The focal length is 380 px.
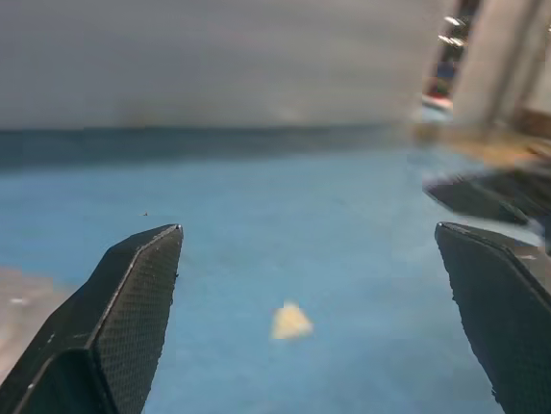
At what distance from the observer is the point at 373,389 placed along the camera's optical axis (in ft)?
0.617

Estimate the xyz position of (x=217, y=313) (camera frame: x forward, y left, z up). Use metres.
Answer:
(0.225, 0.034, -0.064)

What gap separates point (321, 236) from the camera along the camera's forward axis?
32.9 cm

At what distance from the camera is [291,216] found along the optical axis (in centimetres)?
36.1

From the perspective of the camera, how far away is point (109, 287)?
0.224ft

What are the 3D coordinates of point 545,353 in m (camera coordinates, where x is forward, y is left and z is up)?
(0.064, -0.046, -0.025)

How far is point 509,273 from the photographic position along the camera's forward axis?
7.3 centimetres

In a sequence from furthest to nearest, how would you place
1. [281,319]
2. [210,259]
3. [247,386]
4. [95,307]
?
[210,259]
[281,319]
[247,386]
[95,307]

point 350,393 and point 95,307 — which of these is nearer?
point 95,307

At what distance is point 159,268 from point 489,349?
73 mm

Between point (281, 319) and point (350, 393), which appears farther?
point (281, 319)

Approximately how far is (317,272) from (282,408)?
11.7 centimetres

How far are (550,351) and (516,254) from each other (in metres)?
0.019

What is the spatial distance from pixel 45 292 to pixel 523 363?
9.23 inches

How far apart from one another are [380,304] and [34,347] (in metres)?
0.223

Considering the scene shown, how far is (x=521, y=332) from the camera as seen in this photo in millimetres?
69

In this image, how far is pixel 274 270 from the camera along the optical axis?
0.273 m

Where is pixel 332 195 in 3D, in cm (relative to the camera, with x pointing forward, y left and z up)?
(42.0, -6.3, 1.2)

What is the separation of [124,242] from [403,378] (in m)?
0.171

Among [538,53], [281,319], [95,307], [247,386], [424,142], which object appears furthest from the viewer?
[538,53]

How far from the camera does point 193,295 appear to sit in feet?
0.776

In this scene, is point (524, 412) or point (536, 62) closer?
point (524, 412)

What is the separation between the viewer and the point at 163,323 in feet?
0.287
